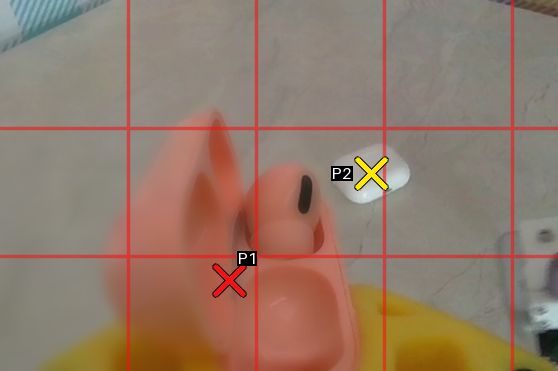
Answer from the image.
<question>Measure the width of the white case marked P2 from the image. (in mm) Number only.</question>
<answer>58</answer>
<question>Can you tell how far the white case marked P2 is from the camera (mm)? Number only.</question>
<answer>391</answer>
